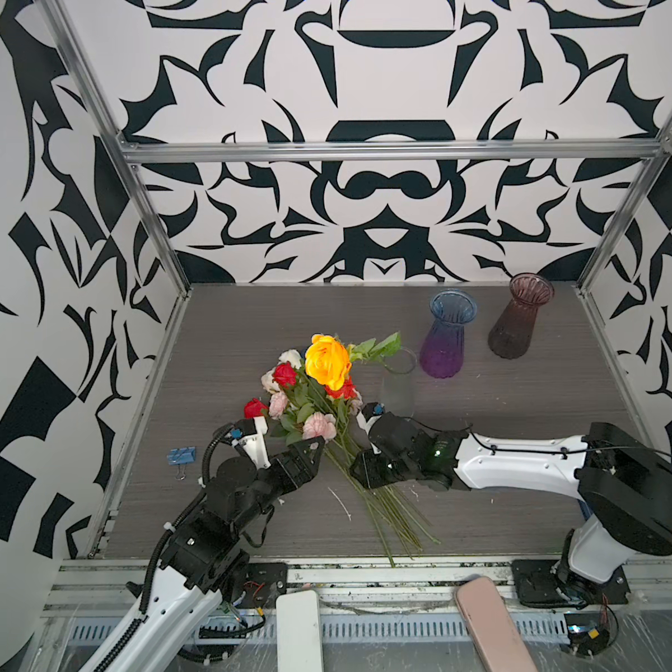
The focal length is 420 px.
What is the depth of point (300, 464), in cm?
70.2
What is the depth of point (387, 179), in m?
1.044
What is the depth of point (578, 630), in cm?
72.5
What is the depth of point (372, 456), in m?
0.753
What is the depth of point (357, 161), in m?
1.012
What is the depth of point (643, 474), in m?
0.485
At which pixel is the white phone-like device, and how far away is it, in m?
(298, 612), 0.675 m
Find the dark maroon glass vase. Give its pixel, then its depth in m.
(510, 334), 1.022 m
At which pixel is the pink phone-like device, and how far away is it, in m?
(479, 600), 0.718 m
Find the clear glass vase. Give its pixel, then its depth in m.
(398, 385), 0.885 m
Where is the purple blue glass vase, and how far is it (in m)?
(452, 309), 0.938 m
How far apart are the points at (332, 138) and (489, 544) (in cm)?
90.4
